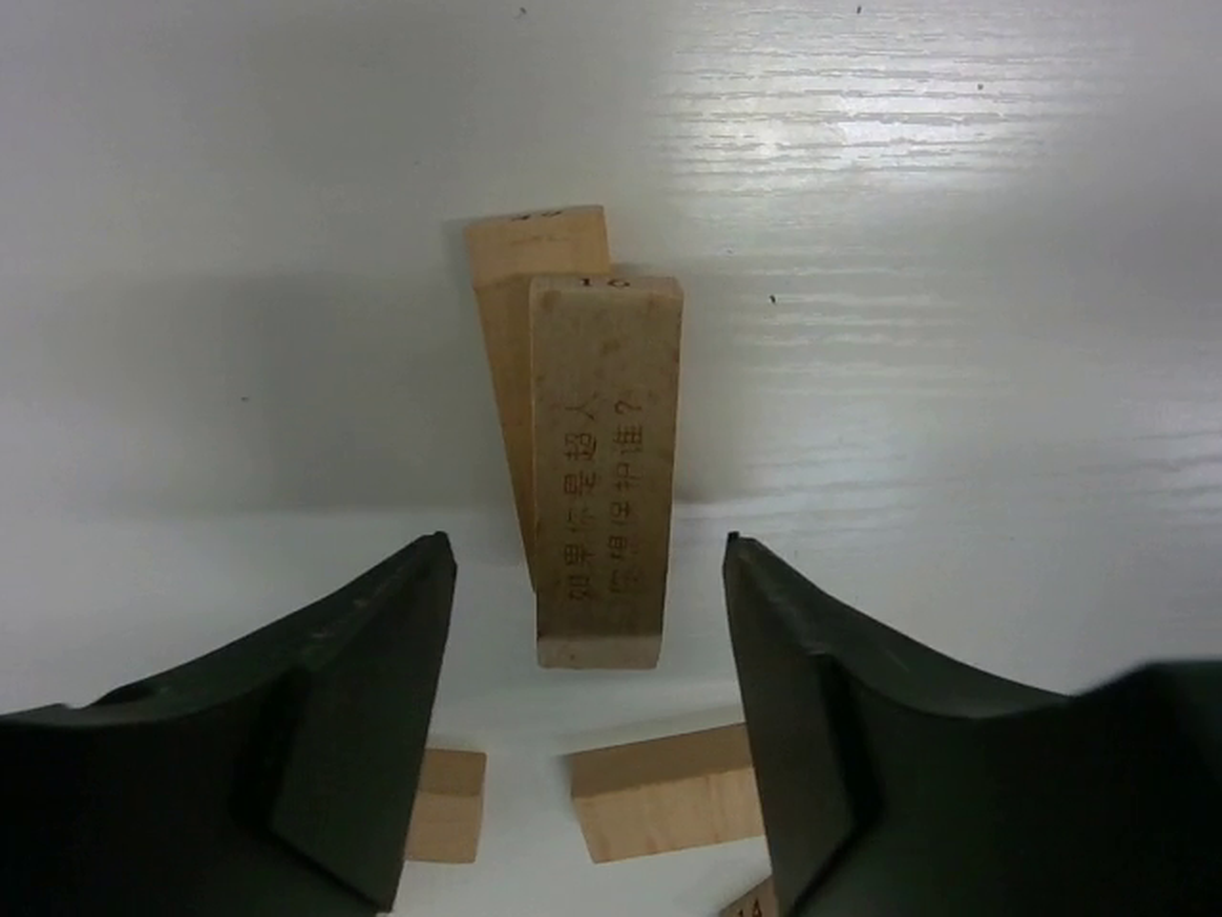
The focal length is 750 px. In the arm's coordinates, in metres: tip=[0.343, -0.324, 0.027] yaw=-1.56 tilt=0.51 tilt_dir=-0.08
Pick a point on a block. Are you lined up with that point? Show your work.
Block: at (604, 333)
Going straight down, the gripper lands at: (584, 552)
Gap right in the image ≈ 0.004 m
Gap up in the image ≈ 0.046 m
Image right, in the arm's axes = (cos(yaw), sin(yaw)) = (cos(-1.56), sin(-1.56)) = (0.011, -1.000)
Image up, in the arm's axes = (-sin(yaw), cos(yaw)) = (1.000, 0.011)
Move = gap right × image right + gap up × image up = 0.004 × (0.011, -1.000) + 0.046 × (1.000, 0.011) = (0.046, -0.003) m
Goal = tip + move = (0.343, -0.324) + (0.046, -0.003) = (0.389, -0.327) m
Length of the move = √(0.046² + (-0.003)²) = 0.046 m
Lined up (within 0.02 m)? 0.046 ≥ 0.02, so no
